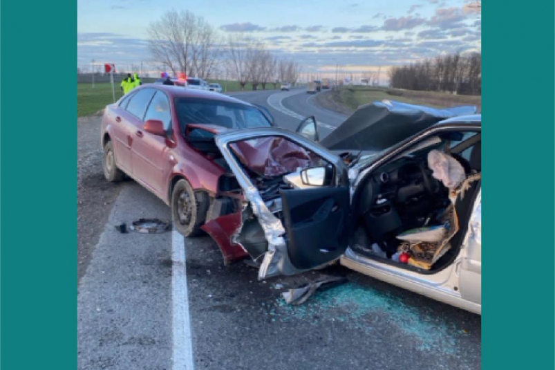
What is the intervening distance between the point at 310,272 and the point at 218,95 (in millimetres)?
3304

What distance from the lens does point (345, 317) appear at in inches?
138

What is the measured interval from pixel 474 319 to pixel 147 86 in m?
5.35

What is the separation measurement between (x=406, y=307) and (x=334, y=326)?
2.46ft

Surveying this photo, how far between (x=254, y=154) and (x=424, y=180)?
1797 millimetres

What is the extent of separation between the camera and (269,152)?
4.80 m

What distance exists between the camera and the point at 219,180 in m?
4.67

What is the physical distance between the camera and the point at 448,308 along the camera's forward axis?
3.70 m

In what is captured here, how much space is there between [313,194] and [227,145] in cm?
96

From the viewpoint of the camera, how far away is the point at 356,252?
3838 millimetres

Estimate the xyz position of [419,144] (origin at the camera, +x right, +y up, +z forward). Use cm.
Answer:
(120, 34, 368)

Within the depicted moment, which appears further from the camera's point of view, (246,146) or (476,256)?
(246,146)

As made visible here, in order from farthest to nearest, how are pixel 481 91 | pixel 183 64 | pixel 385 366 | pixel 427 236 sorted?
pixel 183 64, pixel 427 236, pixel 385 366, pixel 481 91

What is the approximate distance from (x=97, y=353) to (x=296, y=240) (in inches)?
63.5

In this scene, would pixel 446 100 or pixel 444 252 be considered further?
pixel 446 100

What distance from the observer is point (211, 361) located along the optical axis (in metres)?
2.86

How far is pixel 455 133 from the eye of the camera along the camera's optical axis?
3.70 meters

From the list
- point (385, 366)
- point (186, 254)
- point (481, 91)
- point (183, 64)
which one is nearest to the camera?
point (481, 91)

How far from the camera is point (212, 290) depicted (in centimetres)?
391

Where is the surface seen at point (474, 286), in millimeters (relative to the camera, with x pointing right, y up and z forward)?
(1336, -689, 2949)

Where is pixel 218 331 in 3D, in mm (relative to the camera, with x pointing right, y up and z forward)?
(-436, -1087, 3225)

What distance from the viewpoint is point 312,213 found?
356cm

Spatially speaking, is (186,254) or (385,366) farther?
(186,254)
